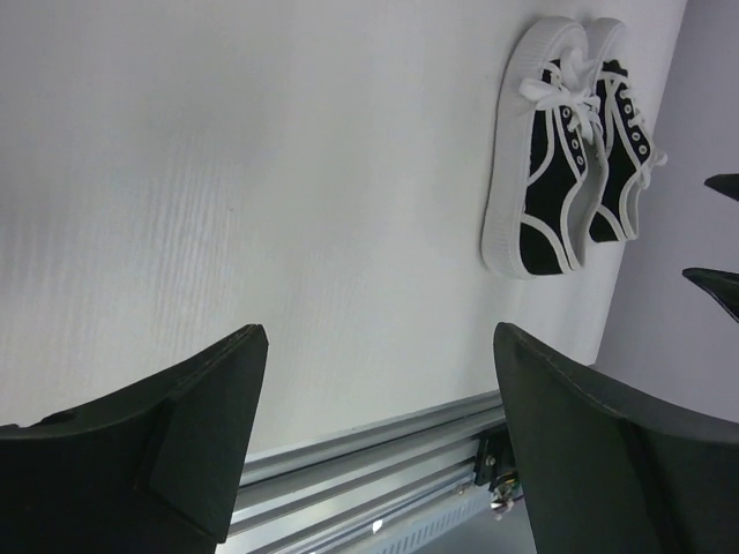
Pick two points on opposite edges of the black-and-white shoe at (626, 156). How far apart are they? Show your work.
Real span ~ 22.9 cm
Edge pixels: (625, 25), (628, 239)
Span in pixels = sqrt((628 - 625)**2 + (239 - 25)**2) = 214 px
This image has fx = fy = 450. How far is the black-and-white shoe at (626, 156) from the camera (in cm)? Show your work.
Depth = focal length * real span / span in pixels = 450 * 22.9 / 214 = 48.2 cm
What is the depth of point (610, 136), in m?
0.47
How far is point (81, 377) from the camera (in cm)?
22.6
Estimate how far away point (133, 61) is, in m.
0.21
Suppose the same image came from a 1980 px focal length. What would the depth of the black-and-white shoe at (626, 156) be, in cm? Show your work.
Depth = focal length * real span / span in pixels = 1980 * 22.9 / 214 = 211.9 cm
